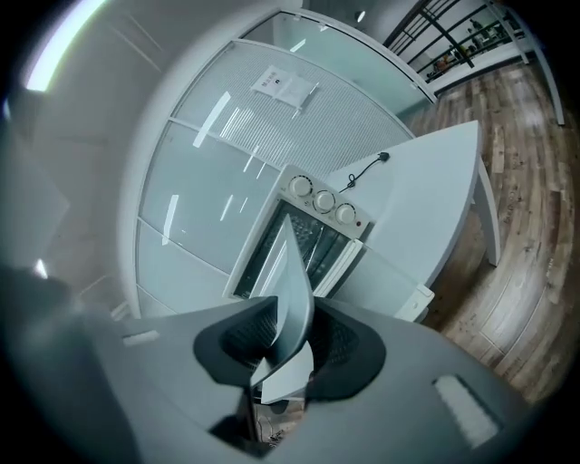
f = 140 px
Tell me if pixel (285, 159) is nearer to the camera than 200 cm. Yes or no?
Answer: yes
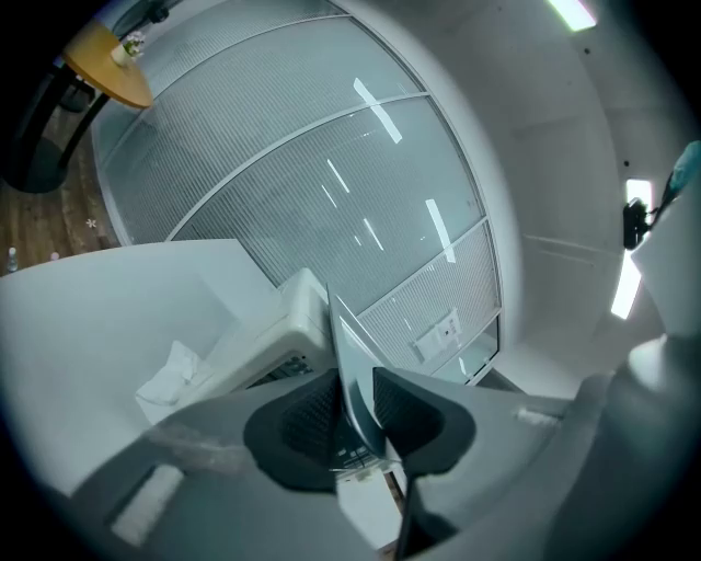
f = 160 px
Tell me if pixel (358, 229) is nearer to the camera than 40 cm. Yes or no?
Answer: no
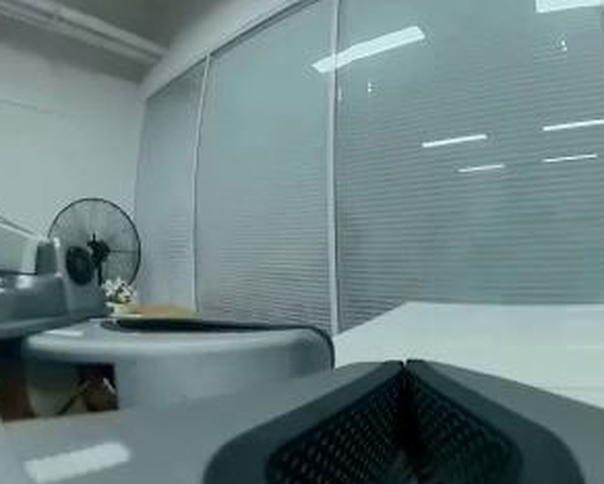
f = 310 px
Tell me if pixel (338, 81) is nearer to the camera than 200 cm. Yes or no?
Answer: yes
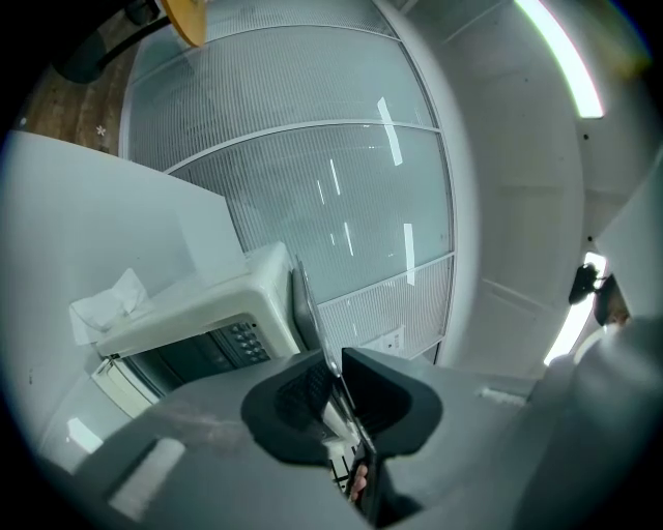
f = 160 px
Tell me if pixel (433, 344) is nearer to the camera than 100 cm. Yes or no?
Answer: no
